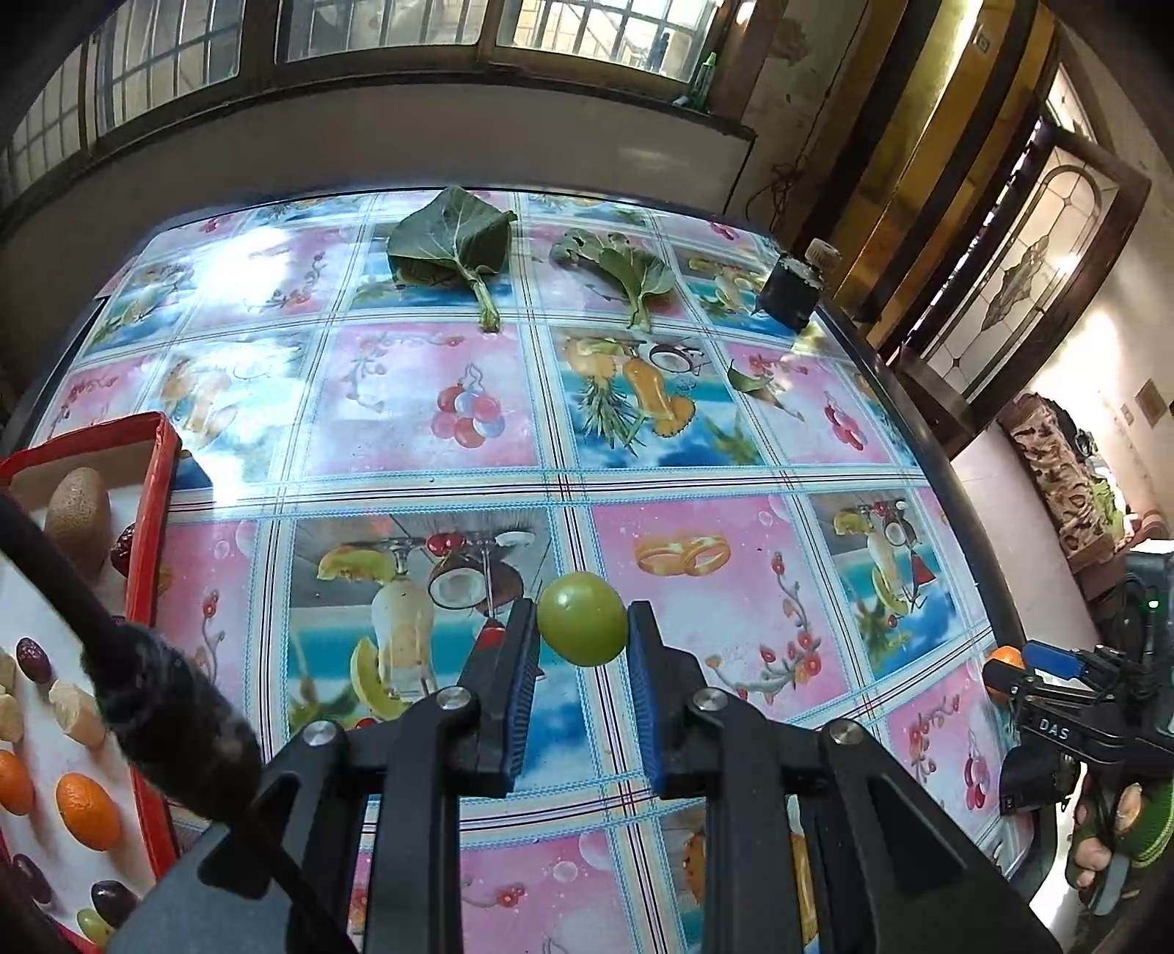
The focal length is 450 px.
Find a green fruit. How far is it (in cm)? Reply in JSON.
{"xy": [582, 618], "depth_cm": 11.1}
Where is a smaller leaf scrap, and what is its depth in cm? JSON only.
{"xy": [755, 385], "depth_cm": 31.9}
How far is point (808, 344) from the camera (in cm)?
38.9
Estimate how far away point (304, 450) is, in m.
0.205
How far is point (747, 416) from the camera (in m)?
0.297
